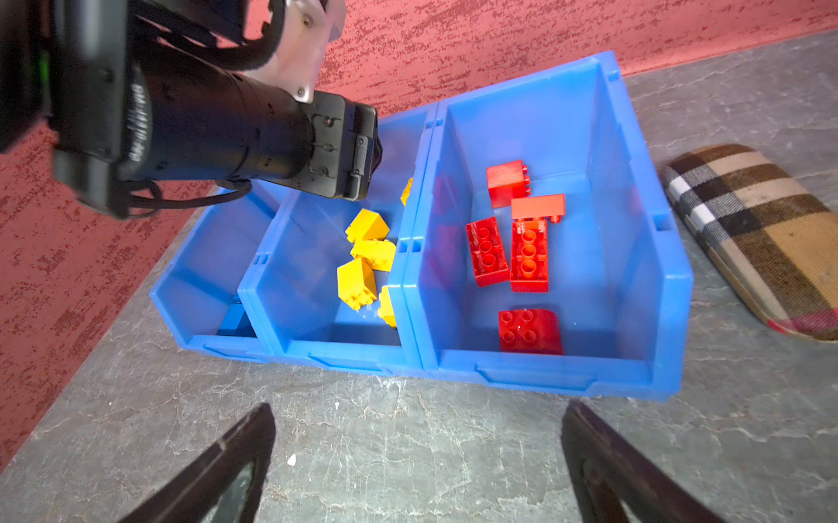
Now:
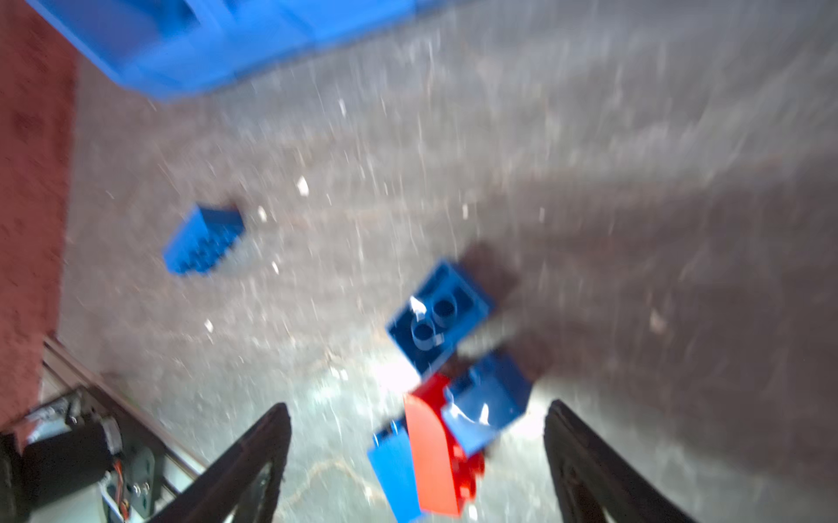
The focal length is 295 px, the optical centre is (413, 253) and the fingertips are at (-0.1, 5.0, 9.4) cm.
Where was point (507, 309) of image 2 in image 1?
out of view
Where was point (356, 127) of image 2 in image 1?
[343, 423]
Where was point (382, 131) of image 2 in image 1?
[360, 433]
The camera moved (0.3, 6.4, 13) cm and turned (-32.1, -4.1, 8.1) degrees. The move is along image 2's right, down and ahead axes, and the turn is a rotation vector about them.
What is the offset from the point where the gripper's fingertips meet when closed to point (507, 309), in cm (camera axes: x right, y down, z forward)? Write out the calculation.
Match in image 1: out of view, so can't triangulate
Estimated depth ≈ 14.8 cm
Right of the camera ≈ 4.7 cm
Down from the camera ≈ 2.6 cm
From the fingertips = (right, down, depth) - fingertips = (4.7, 2.6, 14.8) - (-0.1, 5.0, 9.4) = (4.8, -2.4, 5.4) cm
Would the fingertips close on that exact spot? no
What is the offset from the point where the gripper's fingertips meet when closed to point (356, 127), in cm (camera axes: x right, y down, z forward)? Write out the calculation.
Match in image 1: (343, 423)
Lens distortion: small, but non-square pixels can throw off triangulation
Estimated depth ≈ 19.5 cm
Right of the camera ≈ -3.8 cm
Down from the camera ≈ -7.8 cm
From the fingertips = (right, down, depth) - fingertips = (-3.8, -7.8, 19.5) - (-0.1, 5.0, 9.4) = (-3.7, -12.8, 10.1) cm
Would the fingertips close on that exact spot? no
